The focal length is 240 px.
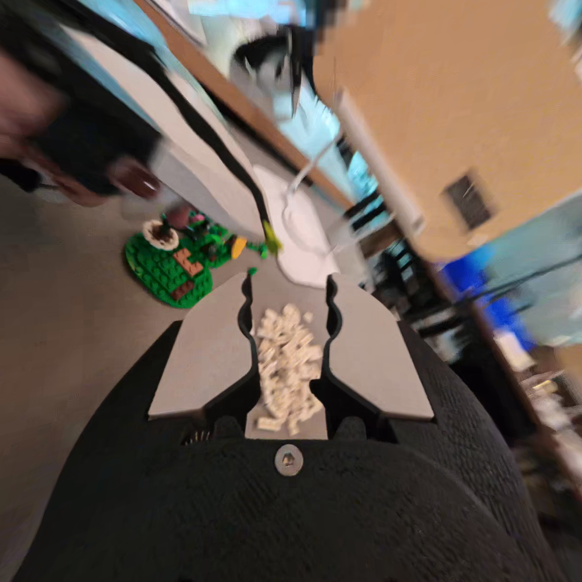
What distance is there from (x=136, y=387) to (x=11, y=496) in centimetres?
11.1

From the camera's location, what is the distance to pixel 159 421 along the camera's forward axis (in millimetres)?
61

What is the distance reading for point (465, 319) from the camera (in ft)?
4.547

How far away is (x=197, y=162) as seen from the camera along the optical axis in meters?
0.097

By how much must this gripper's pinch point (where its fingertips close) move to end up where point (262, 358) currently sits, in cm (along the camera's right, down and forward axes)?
(-2.8, 7.6, 9.9)

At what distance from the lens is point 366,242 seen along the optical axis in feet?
9.389

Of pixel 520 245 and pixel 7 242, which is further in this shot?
pixel 520 245

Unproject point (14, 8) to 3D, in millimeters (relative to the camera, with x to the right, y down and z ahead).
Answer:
(-76, -77, 67)

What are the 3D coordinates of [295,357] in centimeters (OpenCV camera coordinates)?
(0.5, 7.4, 27.3)

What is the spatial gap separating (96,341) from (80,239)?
0.077 m

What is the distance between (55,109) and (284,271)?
272 millimetres

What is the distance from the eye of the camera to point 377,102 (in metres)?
0.315

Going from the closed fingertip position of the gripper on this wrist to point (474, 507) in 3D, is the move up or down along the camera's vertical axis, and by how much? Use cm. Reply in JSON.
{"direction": "down", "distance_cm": 4.7}

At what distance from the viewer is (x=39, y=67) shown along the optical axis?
7.5cm

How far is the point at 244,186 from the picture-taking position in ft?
0.377

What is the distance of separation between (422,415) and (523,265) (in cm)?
398.4

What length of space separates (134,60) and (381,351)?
164 mm

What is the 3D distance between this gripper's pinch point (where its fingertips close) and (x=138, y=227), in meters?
0.157

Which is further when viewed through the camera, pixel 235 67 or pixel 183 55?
pixel 235 67

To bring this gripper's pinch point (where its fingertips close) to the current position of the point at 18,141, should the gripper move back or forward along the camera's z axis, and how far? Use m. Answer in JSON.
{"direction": "back", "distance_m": 0.039}

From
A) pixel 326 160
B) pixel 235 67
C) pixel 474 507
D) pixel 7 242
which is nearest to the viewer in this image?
pixel 474 507

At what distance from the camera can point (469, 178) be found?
1.040ft

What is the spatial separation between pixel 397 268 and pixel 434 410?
2.209 meters

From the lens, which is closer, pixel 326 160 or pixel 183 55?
pixel 183 55

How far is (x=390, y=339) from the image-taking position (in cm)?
8.4

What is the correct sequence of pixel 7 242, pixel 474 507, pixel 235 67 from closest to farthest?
1. pixel 474 507
2. pixel 7 242
3. pixel 235 67

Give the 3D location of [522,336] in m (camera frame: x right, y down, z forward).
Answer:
(1.372, 0.272, 1.448)
